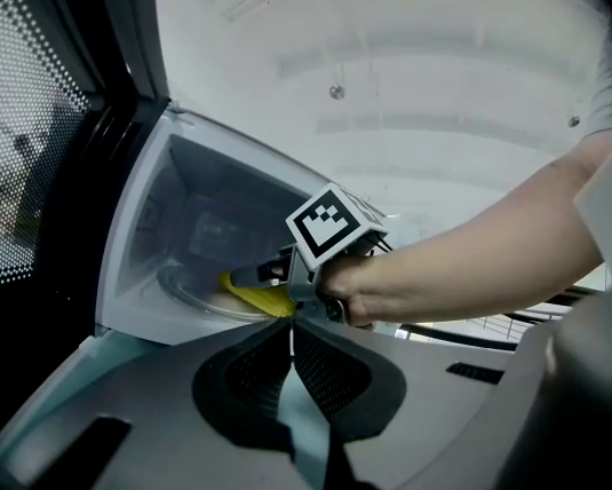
Taking depth into account, what's the distance between the spot at pixel (408, 279) and the spot at pixel (320, 77)? Answer: I'd say 3.11 m.
distance from camera to the spot at pixel (355, 218)? Answer: 0.14 m from the camera.
How far into the scene is the spot at pixel (422, 99), counting from the camera? Answer: Looks like 1.88 m.
Distance of the spot at pixel (161, 166) relative to the spot at pixel (360, 166)? Answer: Just about 4.31 m.
Depth-wise, the spot at pixel (397, 207) or the spot at pixel (320, 77): which comes first? Answer: Closer: the spot at pixel (320, 77)
How far does the spot at pixel (397, 207) sit from the spot at pixel (422, 99)? Answer: Straight line: 3.23 m.
Which object lies further away from the lens, the spot at pixel (161, 166) or the spot at pixel (360, 166)? Answer: The spot at pixel (360, 166) lies farther out.
Looking at this photo, what's the depth of the spot at pixel (408, 279)? Answer: I'd say 0.14 m.
